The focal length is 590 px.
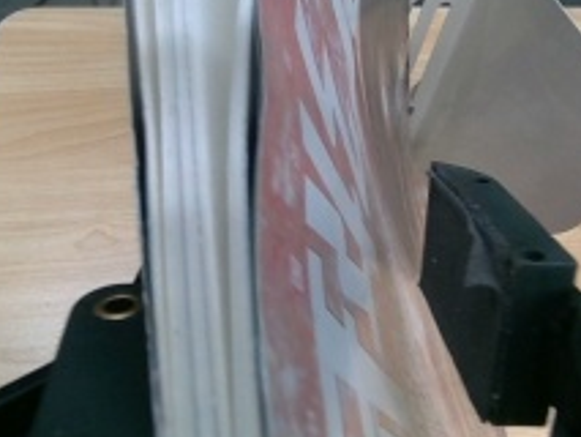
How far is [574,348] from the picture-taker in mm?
75

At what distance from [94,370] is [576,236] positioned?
326mm

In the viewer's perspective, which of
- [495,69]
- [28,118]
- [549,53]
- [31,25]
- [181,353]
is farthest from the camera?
[31,25]

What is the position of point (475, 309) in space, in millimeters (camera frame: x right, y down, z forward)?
(27, 13, 88)

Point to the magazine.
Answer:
[317, 189]

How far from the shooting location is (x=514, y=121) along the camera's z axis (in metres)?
0.233

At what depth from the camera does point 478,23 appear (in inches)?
9.35

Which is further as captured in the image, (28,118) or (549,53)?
(28,118)

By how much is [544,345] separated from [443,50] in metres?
0.205

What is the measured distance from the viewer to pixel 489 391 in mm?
85

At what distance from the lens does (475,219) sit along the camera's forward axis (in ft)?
0.290

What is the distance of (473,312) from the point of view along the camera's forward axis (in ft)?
0.291

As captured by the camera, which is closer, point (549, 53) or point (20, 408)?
point (20, 408)

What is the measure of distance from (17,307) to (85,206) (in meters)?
0.061

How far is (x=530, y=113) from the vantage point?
0.222 metres

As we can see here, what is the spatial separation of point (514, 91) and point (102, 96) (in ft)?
0.778

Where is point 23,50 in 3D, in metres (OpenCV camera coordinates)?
(-0.169, -0.106, 0.364)

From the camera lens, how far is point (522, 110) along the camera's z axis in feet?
0.744
